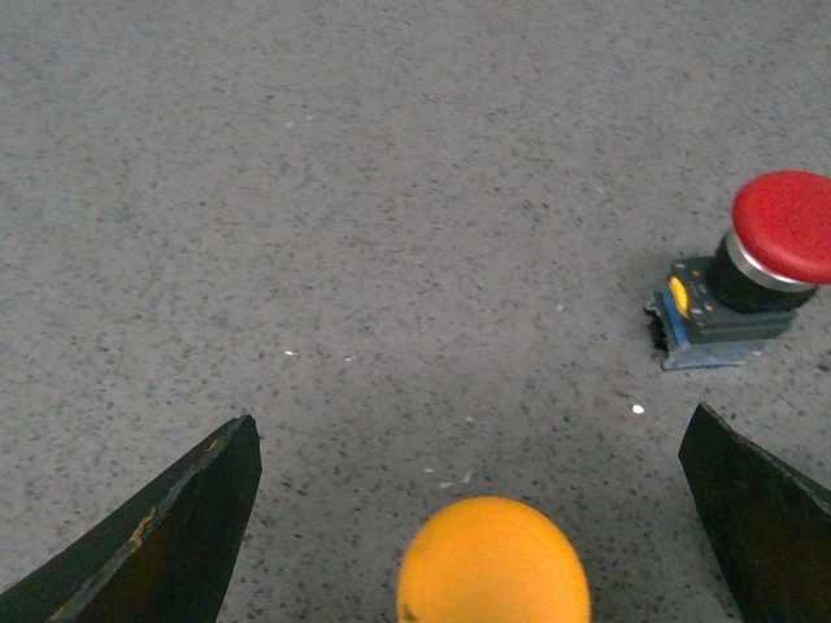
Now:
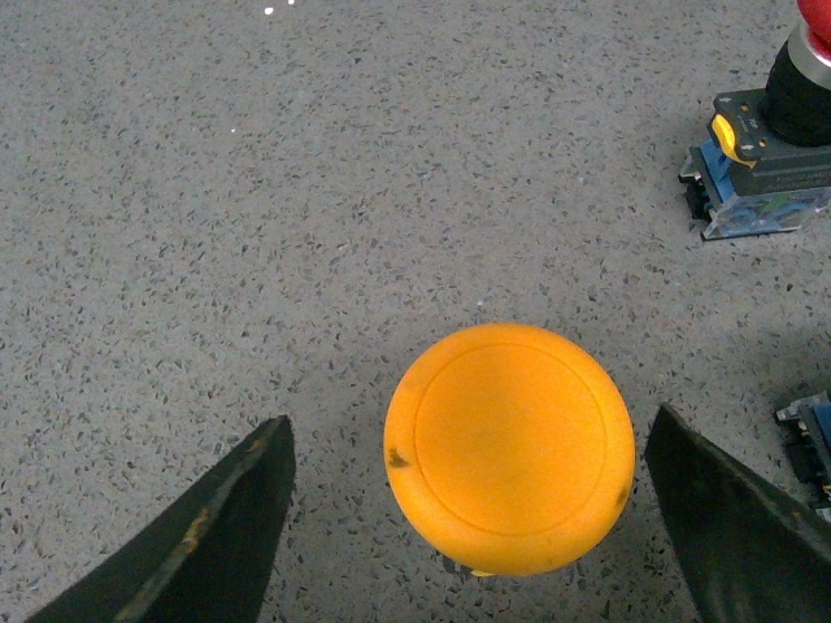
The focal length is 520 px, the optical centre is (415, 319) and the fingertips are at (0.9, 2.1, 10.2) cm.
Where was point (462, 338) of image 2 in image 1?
[462, 511]
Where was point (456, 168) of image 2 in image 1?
[452, 288]
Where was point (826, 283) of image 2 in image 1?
[764, 415]
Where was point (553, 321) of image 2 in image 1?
[532, 439]
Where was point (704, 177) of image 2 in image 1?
[663, 317]
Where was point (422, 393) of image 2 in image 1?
[430, 559]
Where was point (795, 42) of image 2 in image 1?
[731, 240]
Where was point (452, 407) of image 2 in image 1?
[451, 574]
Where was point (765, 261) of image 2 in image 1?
[714, 391]
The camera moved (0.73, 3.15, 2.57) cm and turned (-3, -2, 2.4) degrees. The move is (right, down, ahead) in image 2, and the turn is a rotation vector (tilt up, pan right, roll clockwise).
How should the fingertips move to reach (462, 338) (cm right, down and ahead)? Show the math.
Same point in image 1: (462, 511)
Lens distortion: small
Corrected for the turn = (462, 511) rotated by (3, 2, -2.4) degrees = (487, 479)
Shift in y = 479 - 338 = 141 px
Pixels from centre = 479 - 319 = 160 px
Depth = (focal length * move down - pixels from centre * move ahead) / shift = (520 * 3.15 - 160 * 2.57) / 141 = (1638 - 411.2) / 141 = 1226.8 / 141 = 8.7 cm
Right of the camera = (x - centre x) * depth / focal length = (462 - 415) * 8.7 / 520 = 0.8 cm
Down from the camera = (y - centre y) * depth / focal length = (338 - 319) * 8.7 / 520 = 0.3 cm
From the fingertips = (right, down, depth) - fingertips = (0.8, 0.3, 8.7) - (0.9, 2.1, 10.2) = (-0.1, -1.8, -1.5) cm
Would closing now pinch that exact spot? no
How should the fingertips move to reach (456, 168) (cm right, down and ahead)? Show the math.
Same point in image 1: (452, 288)
Lens distortion: small
Corrected for the turn = (452, 288) rotated by (3, 2, -2.4) degrees = (469, 259)
Shift in y = 259 - 168 = 91 px
Pixels from centre = 259 - 319 = -60 px
Depth = (focal length * move down - pixels from centre * move ahead) / shift = (520 * 3.15 - (-60) * 2.57) / 91 = (1638 - (-154.2)) / 91 = 1792.2 / 91 = 19.7 cm
Right of the camera = (x - centre x) * depth / focal length = (456 - 415) * 19.7 / 520 = 1.6 cm
Down from the camera = (y - centre y) * depth / focal length = (168 - 319) * 19.7 / 520 = -5.7 cm
From the fingertips = (right, down, depth) - fingertips = (1.6, -5.7, 19.7) - (0.9, 2.1, 10.2) = (0.7, -7.8, 9.5) cm
Would closing now pinch that exact spot? no
